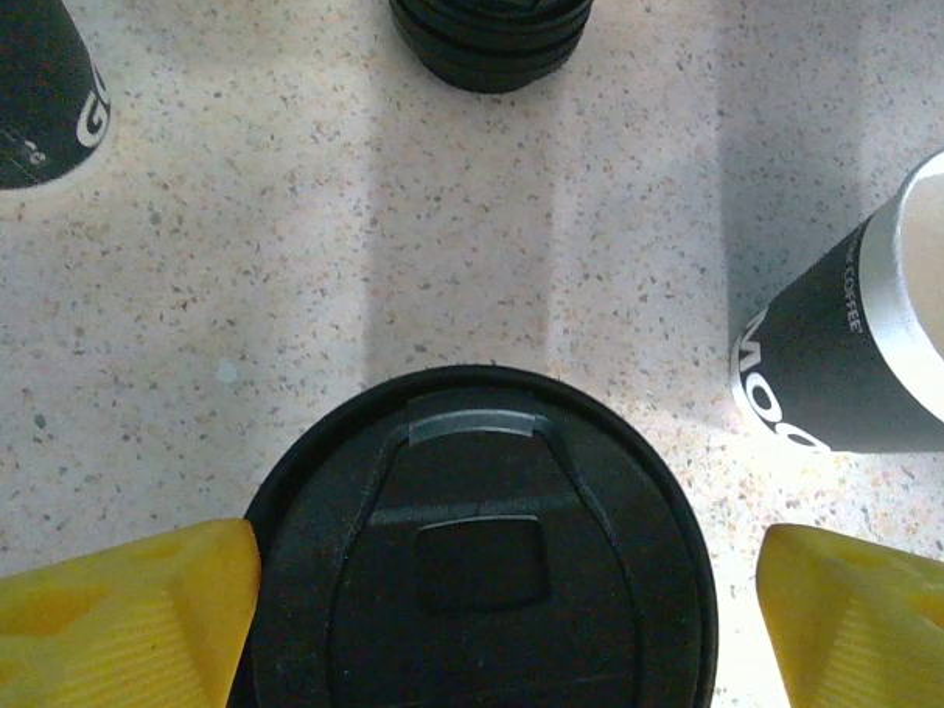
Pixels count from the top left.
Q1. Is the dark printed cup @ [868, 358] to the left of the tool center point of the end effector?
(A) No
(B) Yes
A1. A

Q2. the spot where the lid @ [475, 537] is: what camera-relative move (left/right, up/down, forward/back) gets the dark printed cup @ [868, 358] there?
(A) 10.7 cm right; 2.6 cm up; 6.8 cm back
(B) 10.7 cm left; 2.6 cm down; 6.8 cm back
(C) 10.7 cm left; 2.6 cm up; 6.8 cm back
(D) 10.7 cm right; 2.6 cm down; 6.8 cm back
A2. B

